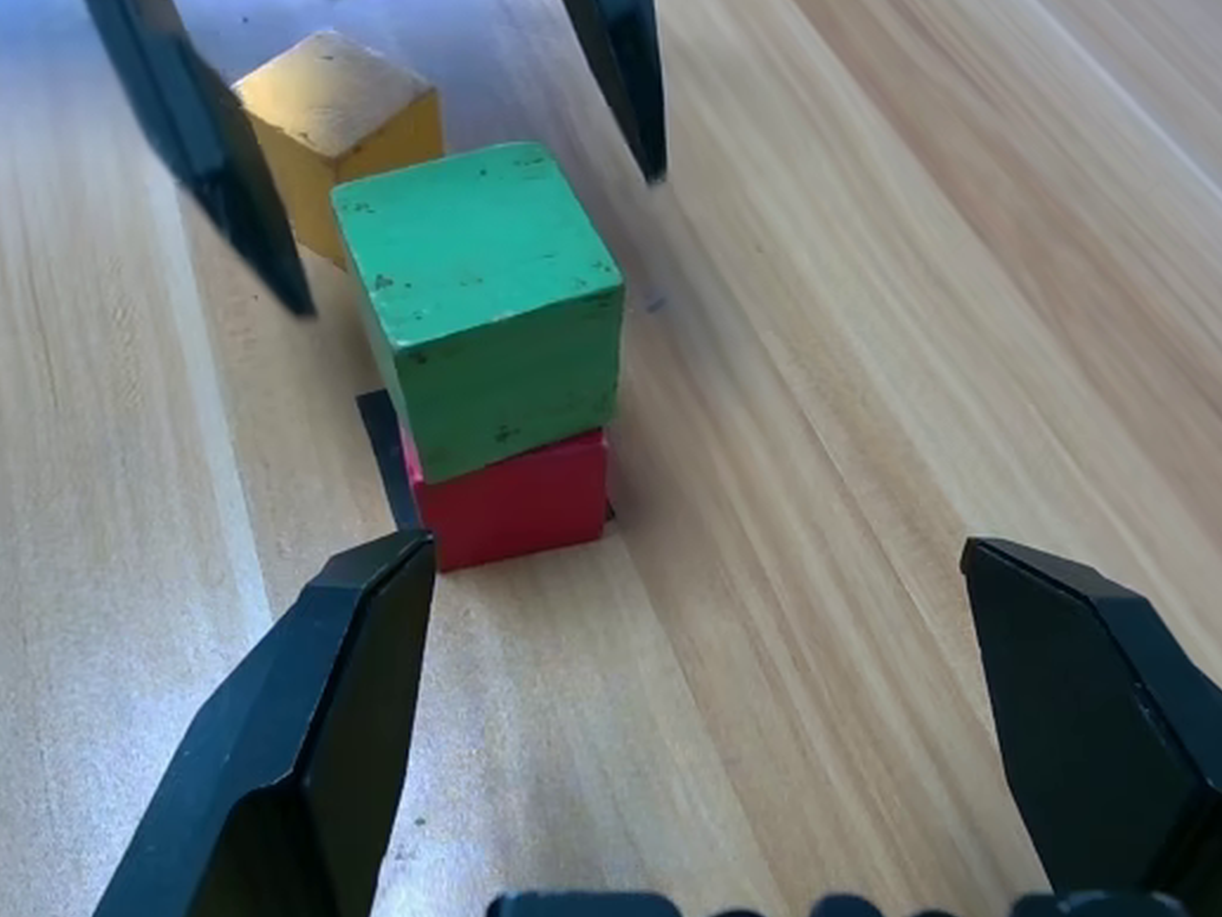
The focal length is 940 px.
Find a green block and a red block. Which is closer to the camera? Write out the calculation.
Green block: at (481, 298), depth ≈ 14.8 cm
Red block: at (509, 499), depth ≈ 19.2 cm
Compare the depths: 14.8 < 19.2
Closer to the camera: green block
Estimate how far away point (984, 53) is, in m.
0.32
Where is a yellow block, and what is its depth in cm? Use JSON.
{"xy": [339, 133], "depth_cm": 22.5}
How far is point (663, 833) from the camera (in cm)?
18.4
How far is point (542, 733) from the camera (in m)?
0.19
